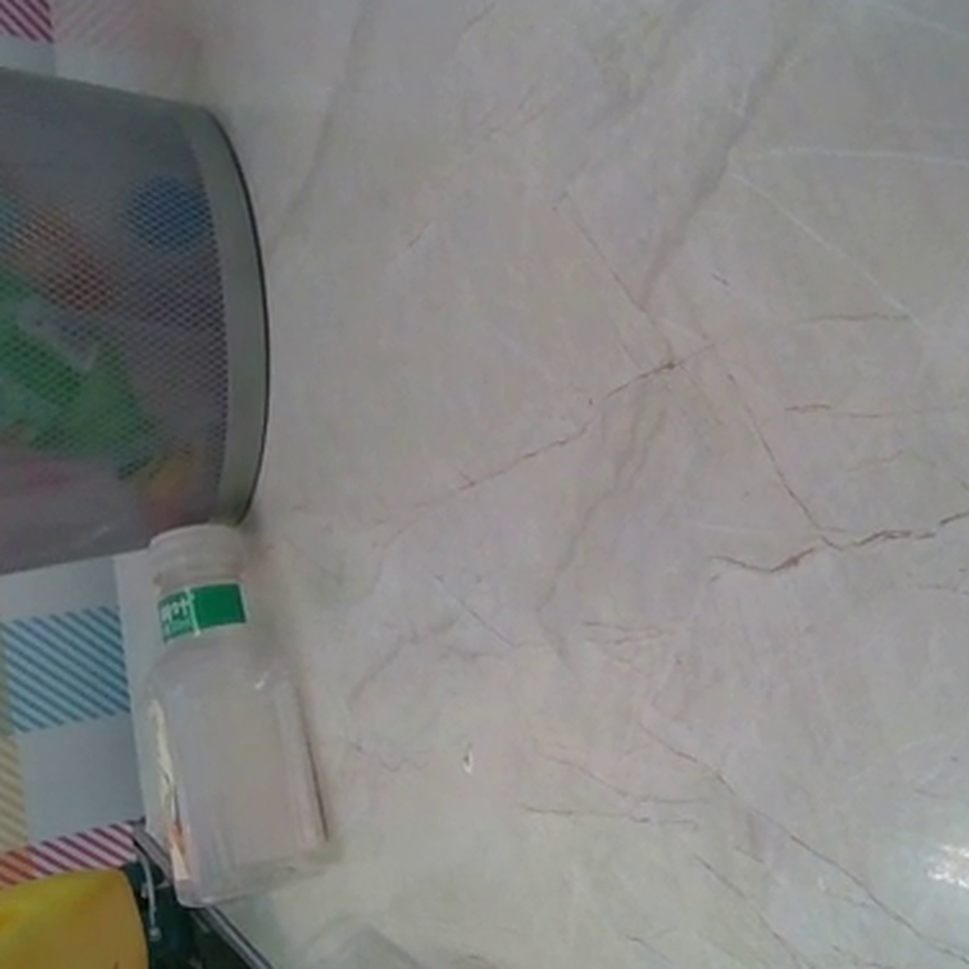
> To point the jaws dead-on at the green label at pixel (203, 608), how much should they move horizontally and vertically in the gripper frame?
Left: 15.3 centimetres, down: 14.7 centimetres.
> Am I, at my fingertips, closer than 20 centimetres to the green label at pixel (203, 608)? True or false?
False.
